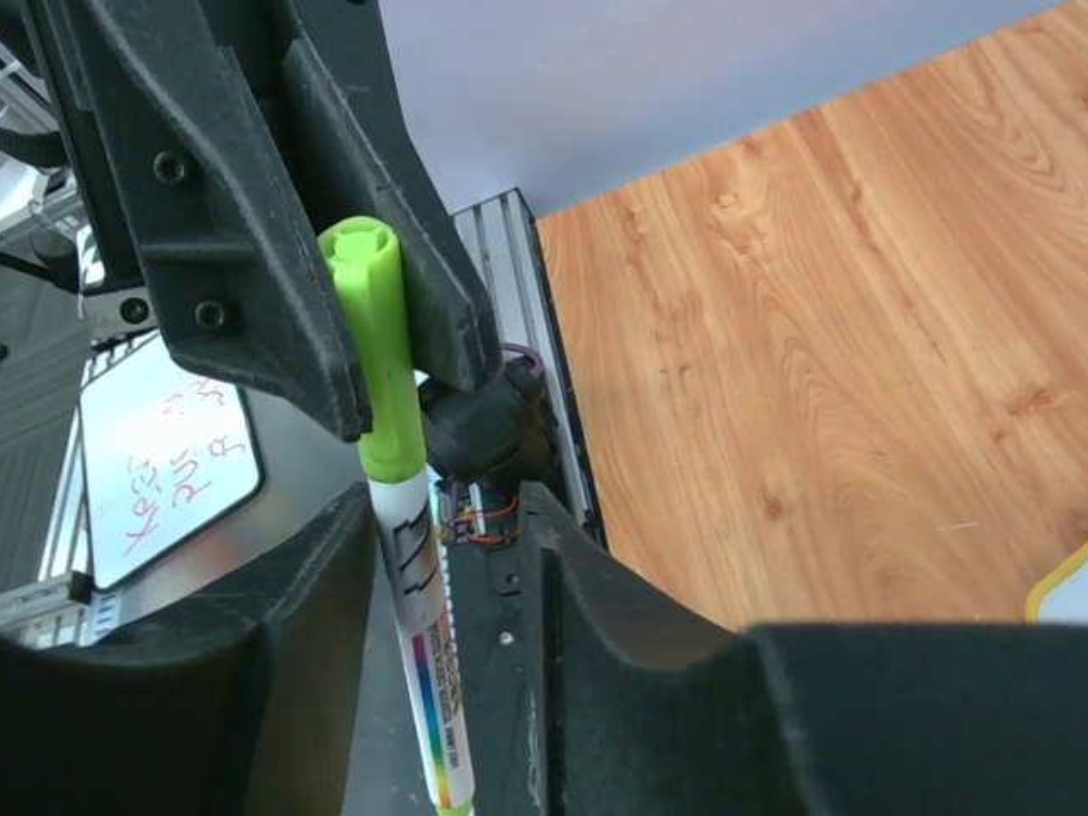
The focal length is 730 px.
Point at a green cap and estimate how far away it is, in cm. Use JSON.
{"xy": [359, 242], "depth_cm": 10.4}
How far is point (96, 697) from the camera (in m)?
0.046
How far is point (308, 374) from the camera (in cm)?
10.4
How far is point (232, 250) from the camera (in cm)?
12.9
